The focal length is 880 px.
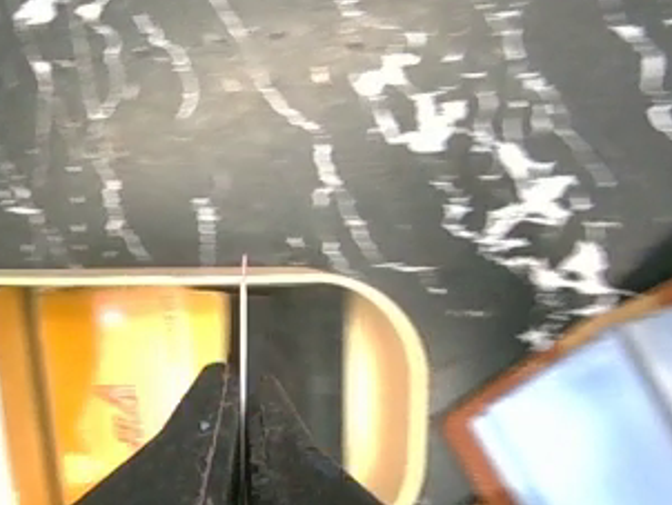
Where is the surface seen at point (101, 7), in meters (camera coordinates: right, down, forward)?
(-0.085, -0.089, 0.311)

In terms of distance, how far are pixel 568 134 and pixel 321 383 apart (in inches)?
5.39

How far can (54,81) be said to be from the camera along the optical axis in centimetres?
31.0

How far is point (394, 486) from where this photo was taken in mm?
314

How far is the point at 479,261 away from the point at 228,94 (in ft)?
0.383

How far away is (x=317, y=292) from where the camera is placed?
0.335m

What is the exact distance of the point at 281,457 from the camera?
101 mm

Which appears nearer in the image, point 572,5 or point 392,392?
point 392,392

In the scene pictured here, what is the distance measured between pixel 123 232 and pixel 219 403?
208 millimetres

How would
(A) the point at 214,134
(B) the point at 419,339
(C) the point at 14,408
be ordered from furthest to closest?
(B) the point at 419,339 → (A) the point at 214,134 → (C) the point at 14,408

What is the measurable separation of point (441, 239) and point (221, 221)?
0.086m

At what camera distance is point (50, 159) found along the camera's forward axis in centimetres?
31.1

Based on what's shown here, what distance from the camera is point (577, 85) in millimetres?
351

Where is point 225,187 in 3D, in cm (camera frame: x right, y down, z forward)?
(-4.1, -2.4, 32.5)

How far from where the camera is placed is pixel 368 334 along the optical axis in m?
0.337

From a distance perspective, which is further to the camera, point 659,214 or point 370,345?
point 659,214

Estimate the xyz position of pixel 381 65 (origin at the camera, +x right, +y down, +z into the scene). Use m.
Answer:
(0.017, -0.070, 0.334)

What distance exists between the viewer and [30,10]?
306 mm

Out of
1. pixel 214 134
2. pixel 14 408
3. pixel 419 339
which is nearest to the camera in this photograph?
pixel 14 408

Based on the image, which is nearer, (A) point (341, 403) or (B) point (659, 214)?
(A) point (341, 403)

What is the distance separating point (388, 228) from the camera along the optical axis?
1.114ft

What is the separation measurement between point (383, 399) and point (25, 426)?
0.436ft

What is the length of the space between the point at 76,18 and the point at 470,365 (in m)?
0.199
